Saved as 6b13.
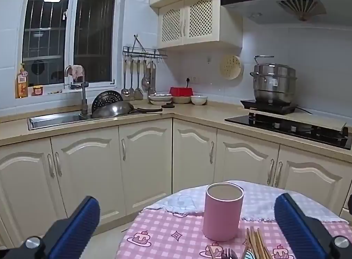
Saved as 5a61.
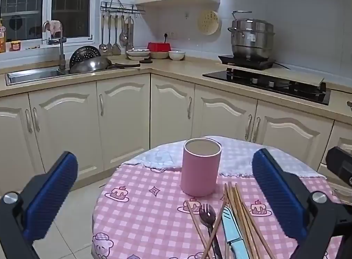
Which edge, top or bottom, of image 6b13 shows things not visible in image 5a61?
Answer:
Top
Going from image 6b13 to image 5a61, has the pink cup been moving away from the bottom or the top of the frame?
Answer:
The bottom
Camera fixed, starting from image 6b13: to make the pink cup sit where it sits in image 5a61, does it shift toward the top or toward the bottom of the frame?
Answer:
Toward the top
